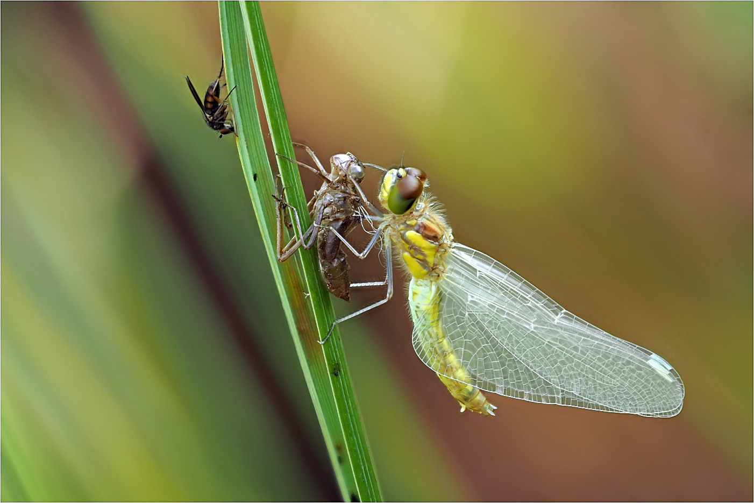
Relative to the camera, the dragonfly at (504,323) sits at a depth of 5.2 cm.
